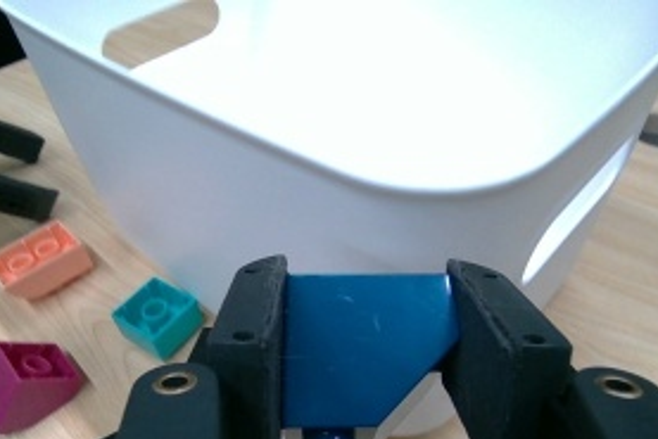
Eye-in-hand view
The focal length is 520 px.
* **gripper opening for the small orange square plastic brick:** 4.9 cm
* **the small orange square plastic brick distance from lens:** 29.7 cm
